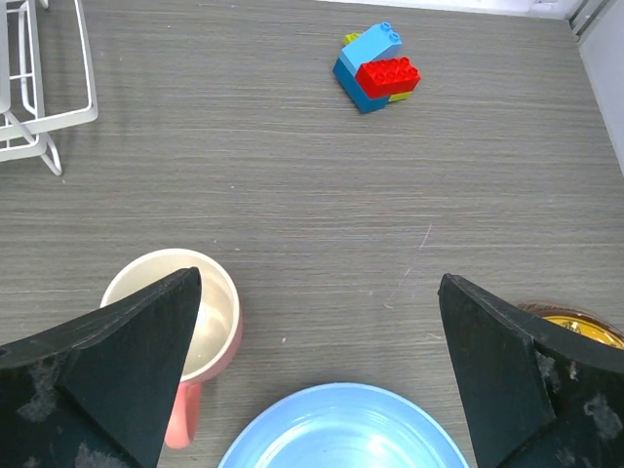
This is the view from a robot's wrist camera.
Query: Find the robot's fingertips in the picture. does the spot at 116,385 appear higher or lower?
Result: Lower
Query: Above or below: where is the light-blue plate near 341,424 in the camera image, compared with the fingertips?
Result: Below
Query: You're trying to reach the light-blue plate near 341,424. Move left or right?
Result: Right
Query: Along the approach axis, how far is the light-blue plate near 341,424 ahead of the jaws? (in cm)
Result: 1.1 centimetres
